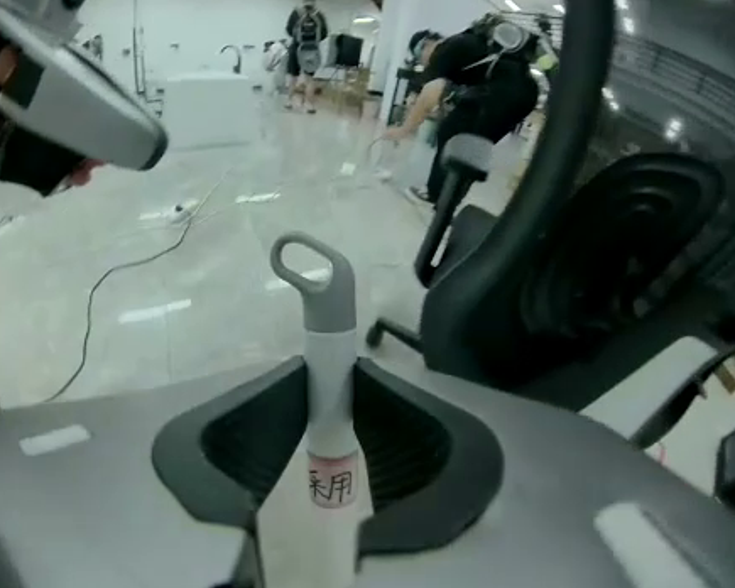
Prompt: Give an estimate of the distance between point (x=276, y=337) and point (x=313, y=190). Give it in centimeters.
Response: ~105.1 cm.

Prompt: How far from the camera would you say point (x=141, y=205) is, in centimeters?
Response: ~104.3 cm.

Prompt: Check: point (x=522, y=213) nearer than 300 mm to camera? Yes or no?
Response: Yes.

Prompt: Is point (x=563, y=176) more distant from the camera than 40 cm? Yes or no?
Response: No.

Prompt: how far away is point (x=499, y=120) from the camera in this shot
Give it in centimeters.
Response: ~103.6 cm.

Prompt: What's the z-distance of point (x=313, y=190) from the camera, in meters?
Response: ~1.488 m.

